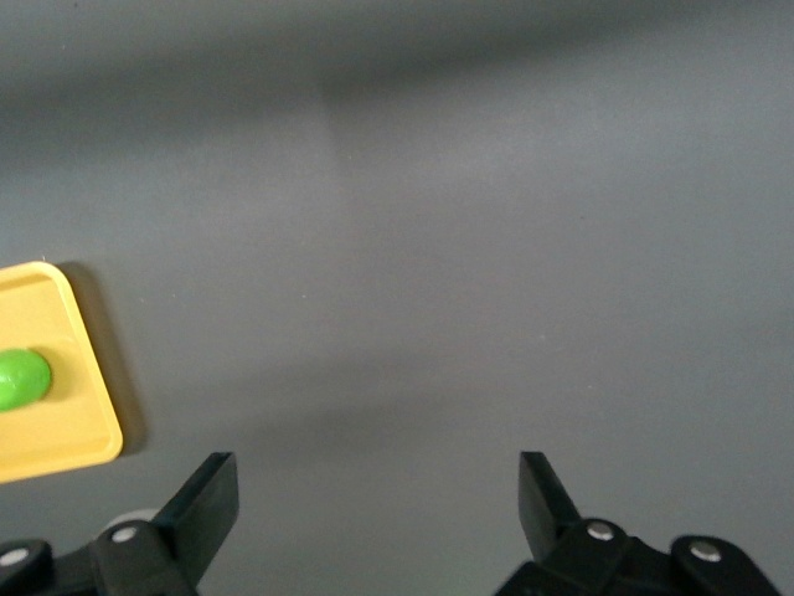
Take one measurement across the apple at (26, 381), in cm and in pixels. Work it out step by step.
Actual size ~ 7.0 cm
Edge pixels: (26, 349), (26, 405)
Size in the image = 405 - 349 = 56 px
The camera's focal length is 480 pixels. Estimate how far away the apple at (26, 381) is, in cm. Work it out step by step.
Depth = focal length * actual size / size in the image = 480 * 7.0 / 56 = 60.0 cm
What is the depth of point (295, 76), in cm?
54.0
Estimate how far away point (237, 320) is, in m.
0.601
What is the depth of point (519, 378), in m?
0.591
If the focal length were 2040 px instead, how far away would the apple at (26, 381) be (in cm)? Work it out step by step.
Depth = focal length * actual size / size in the image = 2040 * 7.0 / 56 = 255.0 cm
